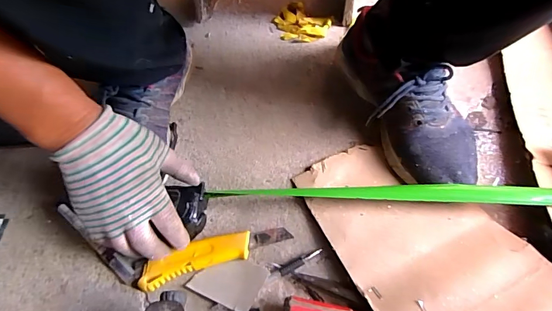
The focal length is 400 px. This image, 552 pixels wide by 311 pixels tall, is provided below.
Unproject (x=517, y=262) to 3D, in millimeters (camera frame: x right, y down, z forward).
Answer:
(254, 113, 418)

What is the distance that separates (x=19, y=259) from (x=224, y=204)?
9.50 inches

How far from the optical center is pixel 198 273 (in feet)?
1.450

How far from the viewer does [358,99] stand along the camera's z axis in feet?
1.909

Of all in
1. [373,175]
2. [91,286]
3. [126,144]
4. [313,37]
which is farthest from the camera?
[313,37]

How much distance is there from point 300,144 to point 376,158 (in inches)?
3.96

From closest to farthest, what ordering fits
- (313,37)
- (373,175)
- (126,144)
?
(126,144) < (373,175) < (313,37)

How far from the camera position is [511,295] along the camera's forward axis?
15.32 inches

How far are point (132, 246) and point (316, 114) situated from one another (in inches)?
11.80

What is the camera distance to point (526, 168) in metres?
0.487

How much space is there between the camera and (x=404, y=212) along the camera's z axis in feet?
1.545

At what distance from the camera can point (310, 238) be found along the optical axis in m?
0.461

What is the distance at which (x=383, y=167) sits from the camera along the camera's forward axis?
1.662 feet

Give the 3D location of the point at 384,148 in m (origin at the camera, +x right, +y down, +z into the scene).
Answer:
(0.139, -0.009, 0.509)

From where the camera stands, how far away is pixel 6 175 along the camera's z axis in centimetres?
51.2

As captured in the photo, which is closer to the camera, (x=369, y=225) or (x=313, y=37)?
(x=369, y=225)

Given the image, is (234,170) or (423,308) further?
(234,170)

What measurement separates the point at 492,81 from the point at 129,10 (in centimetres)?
50.0

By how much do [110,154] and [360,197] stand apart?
28.4 cm

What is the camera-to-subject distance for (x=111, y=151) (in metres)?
0.379

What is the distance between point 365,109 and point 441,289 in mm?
271

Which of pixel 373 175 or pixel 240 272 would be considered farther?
pixel 373 175

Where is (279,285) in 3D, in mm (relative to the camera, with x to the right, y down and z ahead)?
(4, 144, 438)
